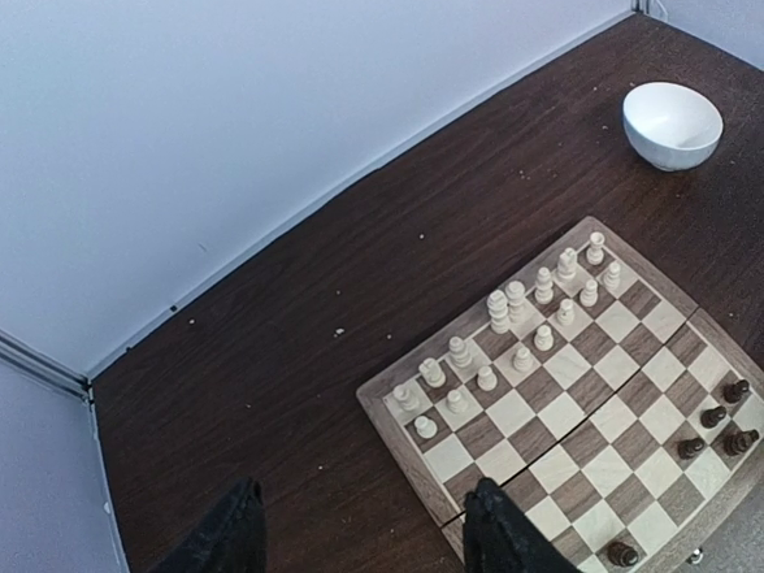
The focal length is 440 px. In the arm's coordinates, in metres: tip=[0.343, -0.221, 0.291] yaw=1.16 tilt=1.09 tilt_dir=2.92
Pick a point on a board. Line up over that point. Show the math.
Board: pixel (577, 433)
Where the gripper would land: (479, 532)
Offset right in the picture ~ 0.087 m
Offset up in the picture ~ 0.065 m
Picture right, in the arm's axes = (cos(yaw), sin(yaw)) = (cos(1.16), sin(1.16)) = (0.399, 0.917)
Picture up, in the arm's axes = (-sin(yaw), cos(yaw)) = (-0.917, 0.399)
Move = offset right * picture right + offset up * picture up = 0.087 * (0.399, 0.917) + 0.065 * (-0.917, 0.399) = (-0.025, 0.106) m
New position = tip + move = (0.343, -0.221) + (-0.025, 0.106) = (0.318, -0.115) m
Distance to move = sqrt((-0.025)**2 + 0.106**2) = 0.109 m
Already lined up (within 0.02 m)? 0.109 >= 0.02, so no
